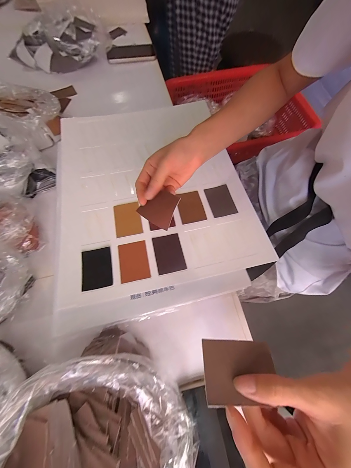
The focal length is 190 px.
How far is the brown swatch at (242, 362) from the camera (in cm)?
16.7
